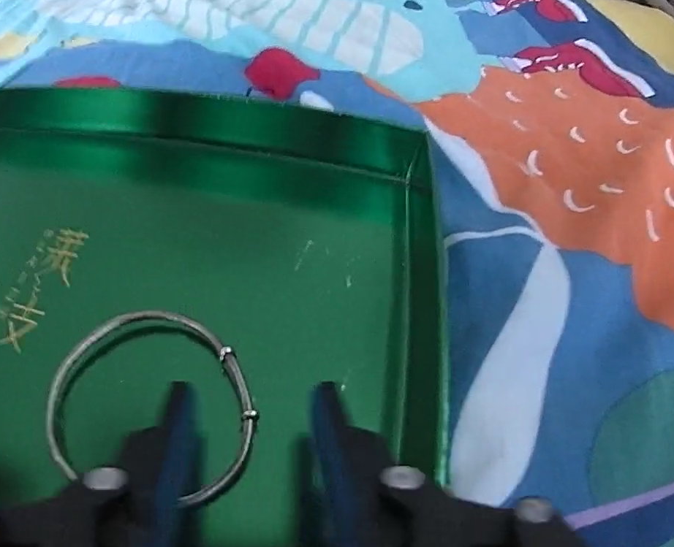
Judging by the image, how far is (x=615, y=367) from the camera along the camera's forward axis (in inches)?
5.93

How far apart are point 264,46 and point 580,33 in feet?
1.019

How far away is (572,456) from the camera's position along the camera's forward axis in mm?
132

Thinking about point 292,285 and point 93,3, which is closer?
point 292,285

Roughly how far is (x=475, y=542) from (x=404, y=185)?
0.588 ft

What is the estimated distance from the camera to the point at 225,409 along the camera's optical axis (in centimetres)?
13.9

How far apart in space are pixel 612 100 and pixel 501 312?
22.4 cm

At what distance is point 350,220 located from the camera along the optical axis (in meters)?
0.202

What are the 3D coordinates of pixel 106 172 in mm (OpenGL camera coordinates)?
(-114, 52, -200)

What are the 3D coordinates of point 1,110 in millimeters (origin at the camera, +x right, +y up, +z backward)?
(-199, 103, -203)

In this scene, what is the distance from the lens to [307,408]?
0.145m

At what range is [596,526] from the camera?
0.116 m

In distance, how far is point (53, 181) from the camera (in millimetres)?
191

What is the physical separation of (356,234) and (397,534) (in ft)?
0.476

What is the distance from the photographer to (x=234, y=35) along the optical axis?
0.294 metres

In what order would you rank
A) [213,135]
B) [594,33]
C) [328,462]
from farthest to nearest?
[594,33], [213,135], [328,462]

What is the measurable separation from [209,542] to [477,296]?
0.125m

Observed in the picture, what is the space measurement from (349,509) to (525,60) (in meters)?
0.389

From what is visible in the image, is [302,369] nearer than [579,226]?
Yes

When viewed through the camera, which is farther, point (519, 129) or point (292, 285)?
point (519, 129)

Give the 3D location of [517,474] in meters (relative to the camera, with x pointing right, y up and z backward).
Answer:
(0.062, -0.065, -0.129)

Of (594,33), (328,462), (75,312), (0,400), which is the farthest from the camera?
(594,33)

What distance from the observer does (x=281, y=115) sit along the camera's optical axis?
20.6 cm
